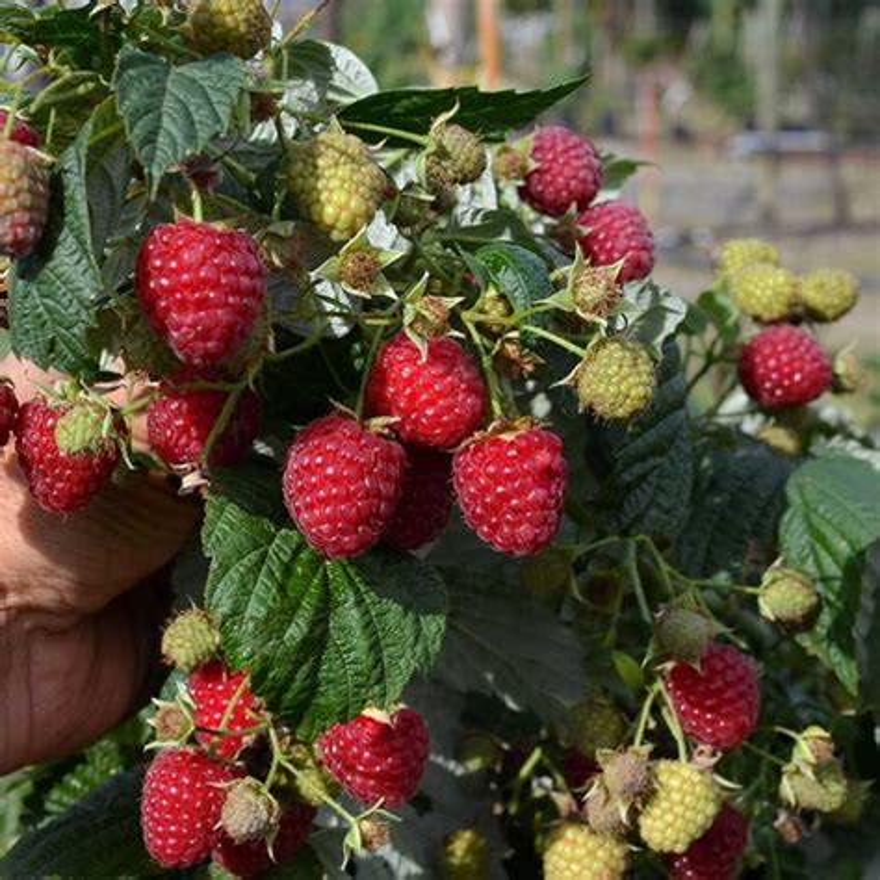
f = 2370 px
est. distance the unripe green raspberry near column 335, row 182 to the green leaf near column 314, row 609 ... 8.1 centimeters
lens-to-red raspberry near column 201, row 288 distance ... 39.1 centimeters
camera-to-green leaf near column 314, row 609 distance ... 44.4 centimeters
